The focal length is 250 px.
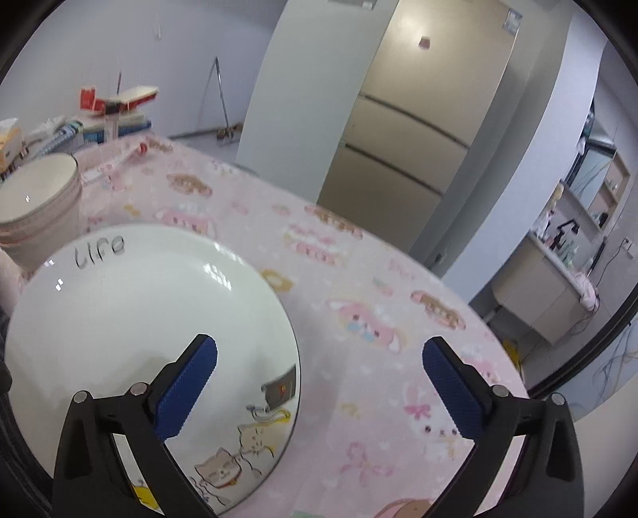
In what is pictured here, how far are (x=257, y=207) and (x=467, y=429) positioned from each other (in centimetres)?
34.1

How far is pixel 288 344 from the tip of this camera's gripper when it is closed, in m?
0.026

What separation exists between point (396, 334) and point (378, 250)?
6.03 inches

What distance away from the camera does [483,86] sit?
60.7 centimetres

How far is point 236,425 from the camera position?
109 millimetres

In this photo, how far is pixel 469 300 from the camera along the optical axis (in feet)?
3.900

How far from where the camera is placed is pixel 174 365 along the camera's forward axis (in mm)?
77

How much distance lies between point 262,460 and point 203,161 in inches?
18.31

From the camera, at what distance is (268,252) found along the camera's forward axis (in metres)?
0.273

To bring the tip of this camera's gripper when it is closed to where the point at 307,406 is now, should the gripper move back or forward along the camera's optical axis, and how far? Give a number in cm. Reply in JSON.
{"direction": "forward", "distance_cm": 2.9}

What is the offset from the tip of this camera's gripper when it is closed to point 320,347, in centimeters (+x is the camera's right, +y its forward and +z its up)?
(0.1, 7.6, -3.4)

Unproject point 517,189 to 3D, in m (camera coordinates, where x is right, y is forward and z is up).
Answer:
(0.913, 0.803, 0.353)

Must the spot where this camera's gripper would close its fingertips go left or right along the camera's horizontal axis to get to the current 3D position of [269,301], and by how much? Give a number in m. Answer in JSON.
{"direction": "left", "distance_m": 0.035}

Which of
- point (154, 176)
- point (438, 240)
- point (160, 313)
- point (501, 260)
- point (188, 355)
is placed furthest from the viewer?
point (438, 240)

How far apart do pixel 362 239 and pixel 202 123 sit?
316.6cm

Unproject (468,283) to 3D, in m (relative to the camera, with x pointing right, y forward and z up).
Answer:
(0.815, 1.148, -0.093)

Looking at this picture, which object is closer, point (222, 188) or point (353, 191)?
point (222, 188)

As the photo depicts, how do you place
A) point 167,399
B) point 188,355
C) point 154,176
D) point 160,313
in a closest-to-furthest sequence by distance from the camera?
point 167,399 < point 188,355 < point 160,313 < point 154,176

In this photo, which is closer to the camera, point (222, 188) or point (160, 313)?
point (160, 313)

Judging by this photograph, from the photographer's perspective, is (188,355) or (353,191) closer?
(188,355)

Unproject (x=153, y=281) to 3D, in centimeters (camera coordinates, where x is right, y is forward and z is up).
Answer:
(-13.9, 17.4, -1.4)

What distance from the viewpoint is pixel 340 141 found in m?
0.995

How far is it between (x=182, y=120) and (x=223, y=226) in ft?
9.579

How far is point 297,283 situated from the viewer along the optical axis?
0.834ft

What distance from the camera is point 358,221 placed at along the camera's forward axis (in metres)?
1.158

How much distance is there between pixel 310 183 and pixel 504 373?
1699 millimetres

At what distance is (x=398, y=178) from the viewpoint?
3.201 ft
